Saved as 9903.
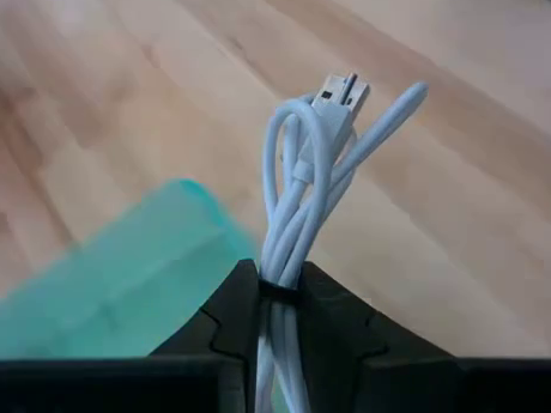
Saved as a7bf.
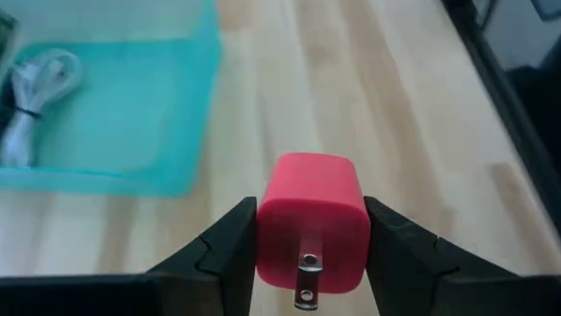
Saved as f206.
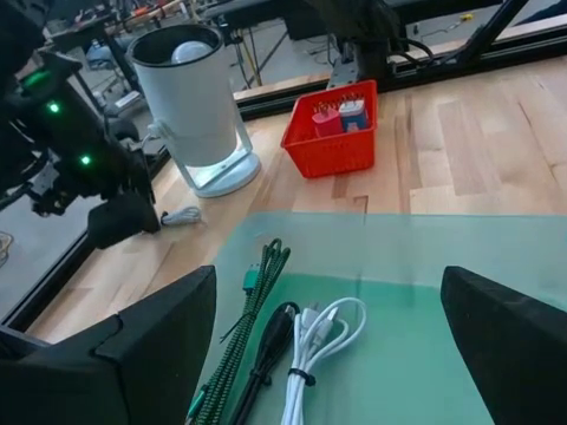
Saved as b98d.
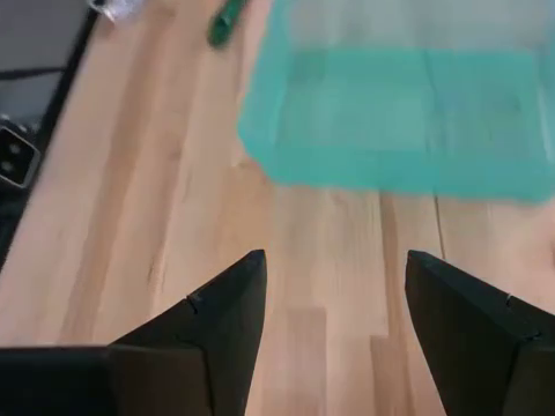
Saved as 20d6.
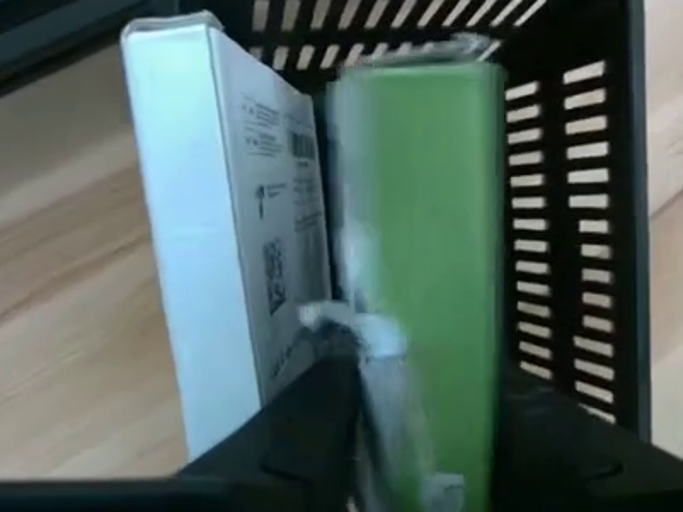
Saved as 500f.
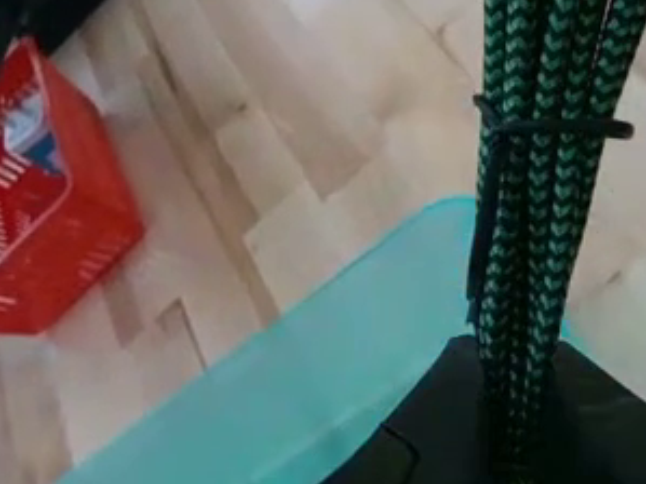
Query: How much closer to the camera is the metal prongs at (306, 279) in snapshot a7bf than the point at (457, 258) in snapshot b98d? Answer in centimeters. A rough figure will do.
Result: 19 cm
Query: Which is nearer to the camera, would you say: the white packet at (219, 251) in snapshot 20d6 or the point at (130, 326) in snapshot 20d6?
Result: the white packet at (219, 251) in snapshot 20d6
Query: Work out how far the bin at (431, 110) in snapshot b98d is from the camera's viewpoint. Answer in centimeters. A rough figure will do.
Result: 33 cm
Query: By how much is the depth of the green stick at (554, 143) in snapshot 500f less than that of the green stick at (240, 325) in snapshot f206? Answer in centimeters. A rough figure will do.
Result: 22 cm
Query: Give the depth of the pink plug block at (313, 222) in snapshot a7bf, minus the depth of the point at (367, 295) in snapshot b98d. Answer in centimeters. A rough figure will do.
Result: -18 cm
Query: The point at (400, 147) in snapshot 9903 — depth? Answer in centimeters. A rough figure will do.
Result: 23 cm
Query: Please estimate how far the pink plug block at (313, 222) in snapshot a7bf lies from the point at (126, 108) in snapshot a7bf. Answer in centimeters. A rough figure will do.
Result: 26 cm
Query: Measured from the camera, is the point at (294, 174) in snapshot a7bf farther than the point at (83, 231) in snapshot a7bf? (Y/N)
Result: N
